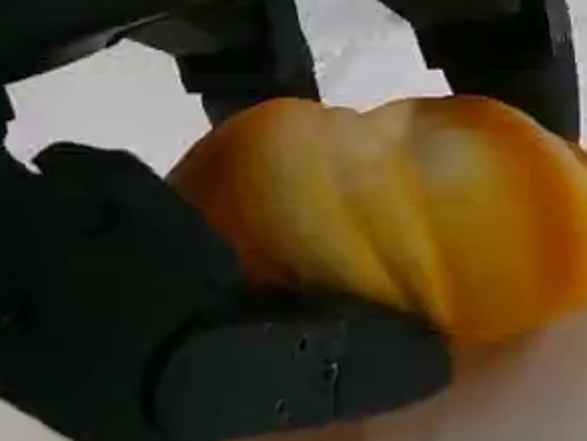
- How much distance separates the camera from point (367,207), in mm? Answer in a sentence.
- Point (367,207) has a depth from the camera of 121 mm.
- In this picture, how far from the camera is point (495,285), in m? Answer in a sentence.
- Point (495,285) is at a depth of 0.130 m.
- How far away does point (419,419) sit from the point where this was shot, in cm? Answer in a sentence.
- Seen from the camera, point (419,419) lies at a depth of 16.4 cm.
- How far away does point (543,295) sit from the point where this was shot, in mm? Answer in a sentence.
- Point (543,295) sits 135 mm from the camera.
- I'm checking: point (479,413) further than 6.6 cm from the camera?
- Yes.
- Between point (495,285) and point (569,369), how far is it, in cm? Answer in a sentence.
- The vector from point (569,369) to point (495,285) has a length of 4.4 cm.
